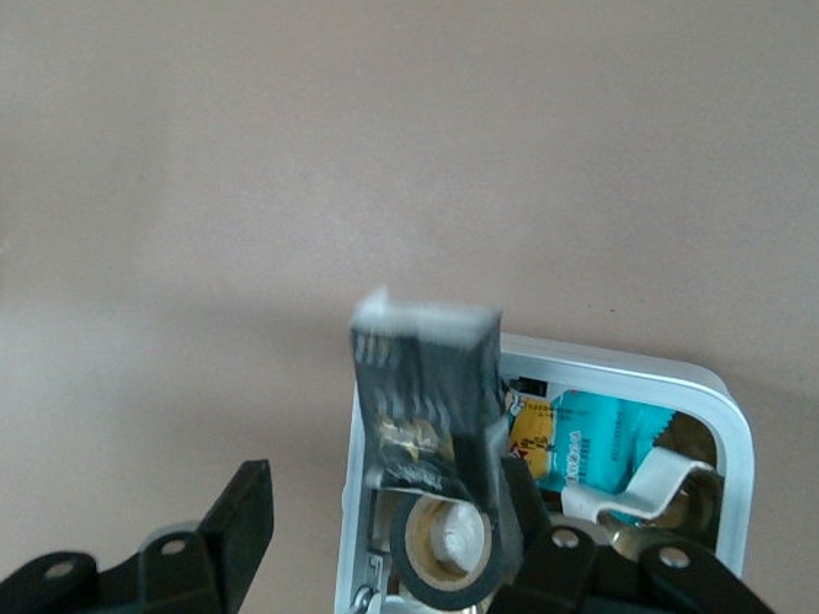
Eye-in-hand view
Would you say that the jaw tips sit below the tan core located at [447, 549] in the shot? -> no
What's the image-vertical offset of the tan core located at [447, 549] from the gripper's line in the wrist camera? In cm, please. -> 6.0 cm down
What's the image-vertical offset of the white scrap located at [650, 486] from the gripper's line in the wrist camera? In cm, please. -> 1.6 cm down
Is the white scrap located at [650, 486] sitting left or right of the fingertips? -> right
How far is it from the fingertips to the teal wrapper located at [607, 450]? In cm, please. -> approx. 9.1 cm
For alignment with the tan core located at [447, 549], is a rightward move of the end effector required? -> yes
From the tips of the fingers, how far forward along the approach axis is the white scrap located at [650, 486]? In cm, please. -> approx. 2.8 cm
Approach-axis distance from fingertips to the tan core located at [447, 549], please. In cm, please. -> approx. 6.0 cm
